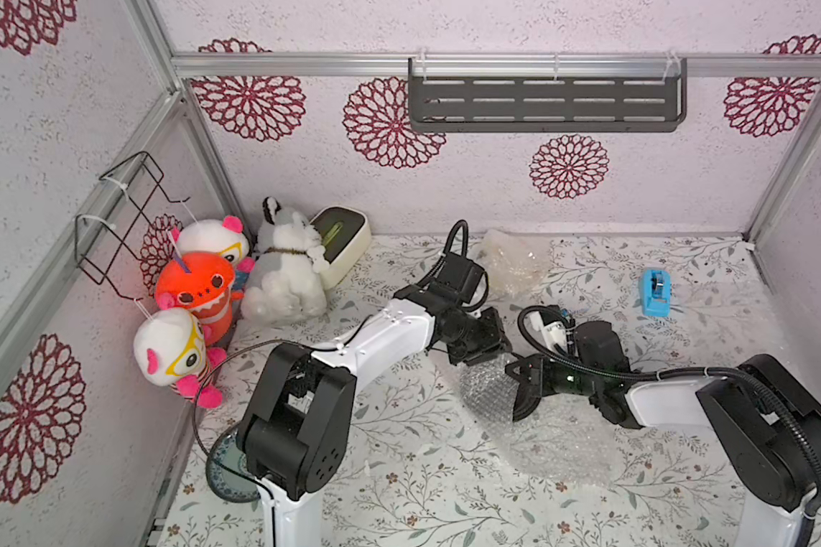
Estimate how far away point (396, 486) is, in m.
0.881
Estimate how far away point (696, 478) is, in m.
0.887
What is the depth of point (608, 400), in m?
0.767
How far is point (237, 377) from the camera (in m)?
1.010
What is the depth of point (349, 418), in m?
0.538
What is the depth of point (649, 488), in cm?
87.8
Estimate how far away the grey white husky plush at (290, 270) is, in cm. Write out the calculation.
Edge pixels: (279, 322), (302, 217)
True size ≈ 20.8 cm
Size in the image = √((302 − 279)² + (322 − 217)²) = 107 px
Focal length ≈ 530 px
Distance = focal length × true size ÷ size in the image = 530 × 20.8 ÷ 107 = 103.0 cm
